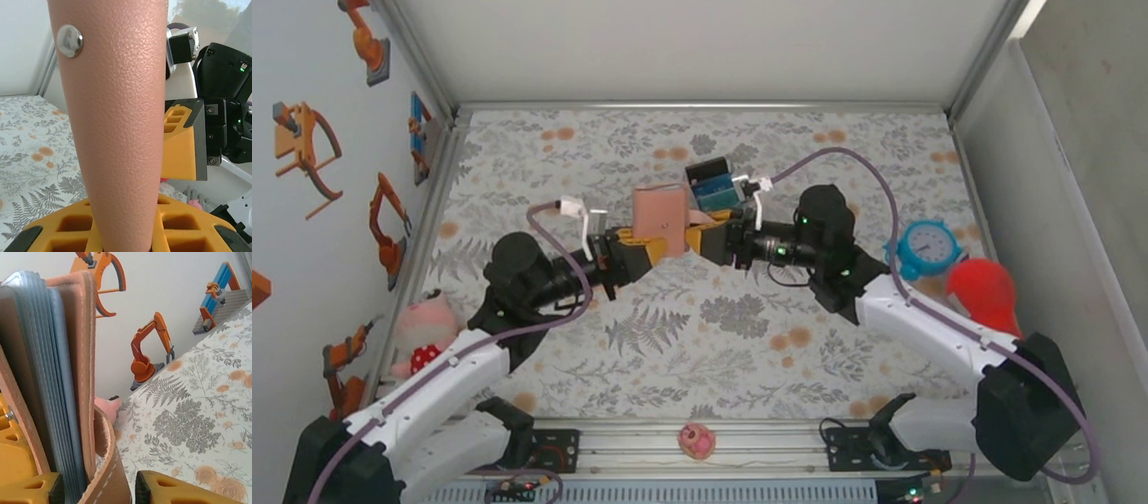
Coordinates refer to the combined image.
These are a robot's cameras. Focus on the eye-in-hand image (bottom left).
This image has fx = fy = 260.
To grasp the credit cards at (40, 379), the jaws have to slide left.
